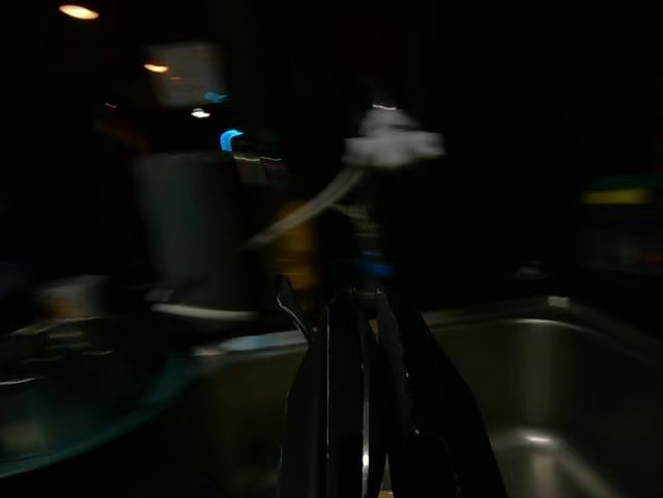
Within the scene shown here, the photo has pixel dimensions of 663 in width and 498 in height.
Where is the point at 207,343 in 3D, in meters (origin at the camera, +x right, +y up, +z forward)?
(-0.174, -0.144, 0.586)

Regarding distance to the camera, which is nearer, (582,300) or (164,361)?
(164,361)

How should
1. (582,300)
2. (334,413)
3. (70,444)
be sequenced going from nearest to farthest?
(334,413) < (70,444) < (582,300)

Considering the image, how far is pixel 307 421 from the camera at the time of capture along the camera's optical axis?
6.7 cm

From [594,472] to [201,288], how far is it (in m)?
0.549

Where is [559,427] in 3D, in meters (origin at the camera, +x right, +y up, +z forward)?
(0.310, -0.255, 0.569)

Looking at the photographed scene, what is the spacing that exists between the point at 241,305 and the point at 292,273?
9.1 centimetres

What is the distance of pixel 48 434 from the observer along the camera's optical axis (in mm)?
333

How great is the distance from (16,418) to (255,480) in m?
0.333

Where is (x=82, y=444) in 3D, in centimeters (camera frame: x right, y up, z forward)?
(-19.8, -16.2, 33.0)

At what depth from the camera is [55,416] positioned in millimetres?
336

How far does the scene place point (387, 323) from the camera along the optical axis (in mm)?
84

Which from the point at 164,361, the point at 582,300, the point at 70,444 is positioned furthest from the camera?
the point at 582,300

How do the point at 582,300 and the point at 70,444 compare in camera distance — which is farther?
the point at 582,300

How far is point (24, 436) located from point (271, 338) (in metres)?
0.304

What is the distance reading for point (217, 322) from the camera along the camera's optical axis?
1.936 ft

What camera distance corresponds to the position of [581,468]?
0.523 m

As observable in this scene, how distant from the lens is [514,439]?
1.934ft

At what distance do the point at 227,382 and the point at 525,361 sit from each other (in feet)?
1.338

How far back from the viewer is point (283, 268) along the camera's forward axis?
0.647 metres

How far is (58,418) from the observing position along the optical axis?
1.106 feet

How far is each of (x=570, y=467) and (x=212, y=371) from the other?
472mm
